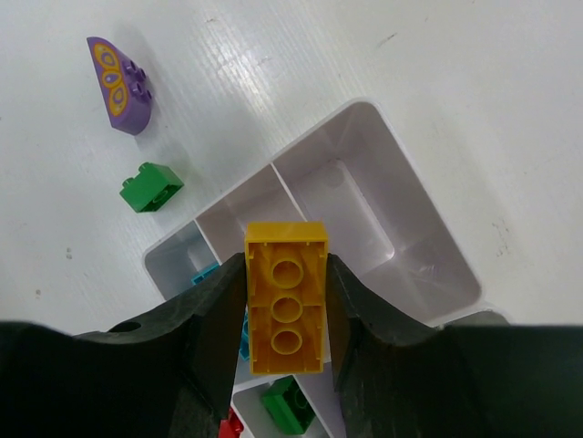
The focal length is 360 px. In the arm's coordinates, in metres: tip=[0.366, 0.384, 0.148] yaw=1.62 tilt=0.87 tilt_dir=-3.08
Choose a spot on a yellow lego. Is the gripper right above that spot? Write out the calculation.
Yellow lego: at (286, 253)
Spot straight below the gripper: (285, 262)
Gap right in the picture: about 0.001 m
Gap up in the picture: about 0.006 m
Picture right, in the arm's axes = (cos(yaw), sin(yaw)) = (cos(1.62), sin(1.62)) = (-0.049, 0.999)
Picture up, in the arm's axes = (-sin(yaw), cos(yaw)) = (-0.999, -0.049)
Move = gap right * picture right + gap up * picture up = 0.001 * (-0.049, 0.999) + 0.006 * (-0.999, -0.049) = (-0.006, 0.001) m
Target = tip + move = (0.366, 0.384) + (-0.006, 0.001) = (0.360, 0.385) m
Distance to move = sqrt((-0.006)^2 + 0.001^2) = 0.006 m
Lined up (within 0.02 m)? 0.006 < 0.02, so yes
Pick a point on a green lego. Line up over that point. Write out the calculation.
Green lego: at (147, 192)
Spot straight below the gripper: (285, 262)
Gap right in the picture: about -0.101 m
Gap up in the picture: about 0.035 m
Picture right, in the arm's axes = (cos(yaw), sin(yaw)) = (cos(1.62), sin(1.62)) = (-0.049, 0.999)
Picture up, in the arm's axes = (-sin(yaw), cos(yaw)) = (-0.999, -0.049)
Move = gap right * picture right + gap up * picture up = -0.101 * (-0.049, 0.999) + 0.035 * (-0.999, -0.049) = (-0.030, -0.103) m
Target = tip + move = (0.366, 0.384) + (-0.030, -0.103) = (0.336, 0.281) m
Distance to move = sqrt((-0.030)^2 + (-0.103)^2) = 0.107 m
Lined up before moving (within 0.02 m)? 0.107 >= 0.02, so no
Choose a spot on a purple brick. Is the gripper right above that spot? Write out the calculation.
Purple brick: at (126, 93)
Spot straight below the gripper: (285, 262)
Gap right in the picture: about -0.115 m
Gap up in the picture: about 0.103 m
Picture right, in the arm's axes = (cos(yaw), sin(yaw)) = (cos(1.62), sin(1.62)) = (-0.049, 0.999)
Picture up, in the arm's axes = (-sin(yaw), cos(yaw)) = (-0.999, -0.049)
Move = gap right * picture right + gap up * picture up = -0.115 * (-0.049, 0.999) + 0.103 * (-0.999, -0.049) = (-0.097, -0.120) m
Target = tip + move = (0.366, 0.384) + (-0.097, -0.120) = (0.269, 0.264) m
Distance to move = sqrt((-0.097)^2 + (-0.120)^2) = 0.154 m
Lined up (within 0.02 m)? 0.154 >= 0.02, so no
